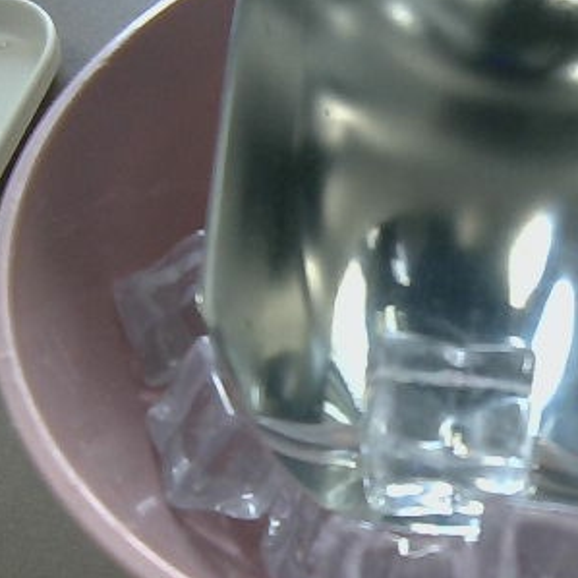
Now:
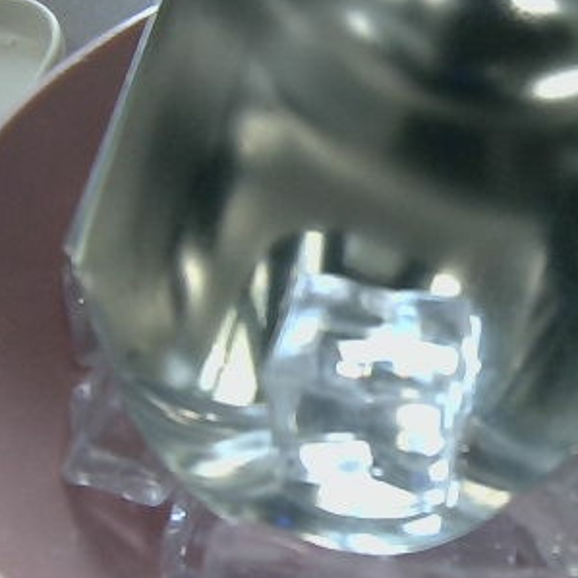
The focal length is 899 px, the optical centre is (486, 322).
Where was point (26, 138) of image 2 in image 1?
moved
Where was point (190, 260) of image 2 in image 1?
moved
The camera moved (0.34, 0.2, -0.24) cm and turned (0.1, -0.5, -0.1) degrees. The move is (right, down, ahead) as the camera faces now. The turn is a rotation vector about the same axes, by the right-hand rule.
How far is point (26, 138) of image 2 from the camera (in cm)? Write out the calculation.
In image 1: it moved, so can't triangulate
Depth by eye ≈ 18.0 cm
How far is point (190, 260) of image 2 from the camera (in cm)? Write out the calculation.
In image 1: it moved, so can't triangulate
Depth by eye ≈ 18.1 cm
